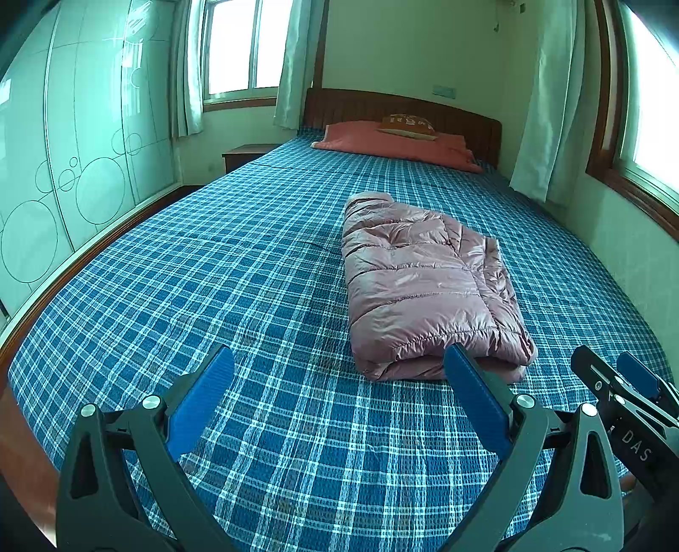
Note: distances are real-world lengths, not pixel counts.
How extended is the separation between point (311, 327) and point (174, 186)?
2.592 meters

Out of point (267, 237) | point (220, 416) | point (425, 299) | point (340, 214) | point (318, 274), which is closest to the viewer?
point (220, 416)

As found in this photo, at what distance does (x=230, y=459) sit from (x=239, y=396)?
76 mm

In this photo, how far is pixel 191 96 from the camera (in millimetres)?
1571

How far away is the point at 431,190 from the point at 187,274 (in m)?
0.837

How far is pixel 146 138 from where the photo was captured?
156.9 cm

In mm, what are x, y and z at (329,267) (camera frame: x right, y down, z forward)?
(-19, -14, 462)

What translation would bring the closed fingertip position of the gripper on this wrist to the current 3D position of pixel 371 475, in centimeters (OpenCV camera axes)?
(2.9, 15.6, 6.2)

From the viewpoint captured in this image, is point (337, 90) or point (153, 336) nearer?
point (153, 336)

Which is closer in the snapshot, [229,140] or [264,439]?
[264,439]

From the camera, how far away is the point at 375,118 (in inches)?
63.51

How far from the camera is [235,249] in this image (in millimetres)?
475

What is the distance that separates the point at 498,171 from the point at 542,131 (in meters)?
1.009

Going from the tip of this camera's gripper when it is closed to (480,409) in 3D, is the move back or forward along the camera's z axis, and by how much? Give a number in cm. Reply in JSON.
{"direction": "back", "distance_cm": 5.4}

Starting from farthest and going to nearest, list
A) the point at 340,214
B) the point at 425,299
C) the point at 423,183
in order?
the point at 423,183 → the point at 340,214 → the point at 425,299

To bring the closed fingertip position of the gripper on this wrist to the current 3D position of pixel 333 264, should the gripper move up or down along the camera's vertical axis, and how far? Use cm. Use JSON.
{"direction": "up", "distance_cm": 5.4}

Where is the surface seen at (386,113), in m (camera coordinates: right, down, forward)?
(0.324, -1.145, 1.583)

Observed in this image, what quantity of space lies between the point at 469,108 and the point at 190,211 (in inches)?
76.70

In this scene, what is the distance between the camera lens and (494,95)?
1374mm

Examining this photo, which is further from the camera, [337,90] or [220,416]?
[337,90]

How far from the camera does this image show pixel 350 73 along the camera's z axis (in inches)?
59.61

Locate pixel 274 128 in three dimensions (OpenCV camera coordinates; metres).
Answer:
(-0.528, -1.175, 1.810)

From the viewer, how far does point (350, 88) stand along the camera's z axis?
1.583m

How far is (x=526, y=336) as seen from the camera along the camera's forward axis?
0.263 meters

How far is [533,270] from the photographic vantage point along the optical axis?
1.675 ft

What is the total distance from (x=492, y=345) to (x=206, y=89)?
2728 millimetres

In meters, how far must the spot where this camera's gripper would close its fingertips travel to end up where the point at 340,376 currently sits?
0.184
